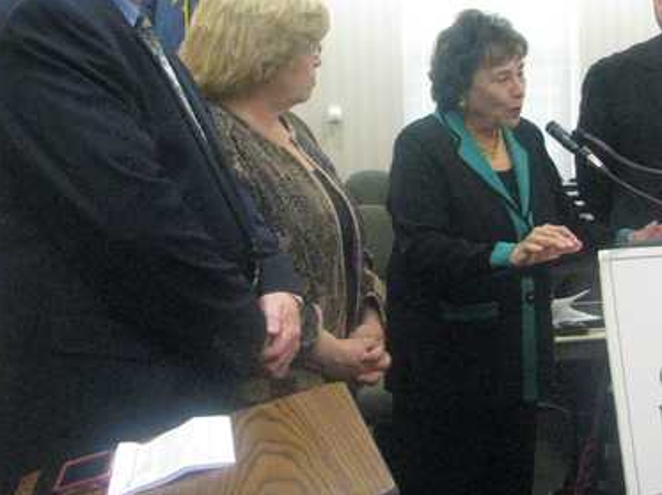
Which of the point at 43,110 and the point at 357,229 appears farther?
the point at 357,229

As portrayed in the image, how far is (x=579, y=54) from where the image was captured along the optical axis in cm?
653

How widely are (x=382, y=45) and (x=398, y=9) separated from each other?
256mm

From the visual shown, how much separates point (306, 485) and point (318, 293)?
71 centimetres

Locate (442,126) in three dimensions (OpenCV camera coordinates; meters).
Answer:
(0.24, -0.26, 2.16)

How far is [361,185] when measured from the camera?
15.9 feet

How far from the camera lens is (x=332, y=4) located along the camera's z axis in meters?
6.40

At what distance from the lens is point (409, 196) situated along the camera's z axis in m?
2.13

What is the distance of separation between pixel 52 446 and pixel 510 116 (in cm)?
128

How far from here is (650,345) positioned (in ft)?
4.50

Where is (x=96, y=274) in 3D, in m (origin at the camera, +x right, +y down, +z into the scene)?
(-0.28, 0.03, 1.22)

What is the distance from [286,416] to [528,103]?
5.62 metres

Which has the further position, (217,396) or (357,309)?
(357,309)

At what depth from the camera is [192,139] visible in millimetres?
1333

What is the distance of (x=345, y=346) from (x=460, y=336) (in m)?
0.57

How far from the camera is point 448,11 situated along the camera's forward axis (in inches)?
256

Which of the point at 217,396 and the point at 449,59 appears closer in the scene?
the point at 217,396

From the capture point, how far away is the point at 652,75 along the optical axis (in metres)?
2.33

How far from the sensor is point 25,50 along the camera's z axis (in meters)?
1.18

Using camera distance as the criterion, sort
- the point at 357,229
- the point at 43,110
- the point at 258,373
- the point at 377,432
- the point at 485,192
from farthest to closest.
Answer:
the point at 377,432 > the point at 485,192 > the point at 357,229 > the point at 258,373 > the point at 43,110

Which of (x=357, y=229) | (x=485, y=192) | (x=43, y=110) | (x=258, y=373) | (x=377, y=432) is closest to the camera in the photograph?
(x=43, y=110)

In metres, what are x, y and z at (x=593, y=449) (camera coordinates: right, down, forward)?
(0.71, 0.54, 2.68)

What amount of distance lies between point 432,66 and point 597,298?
3.28 ft
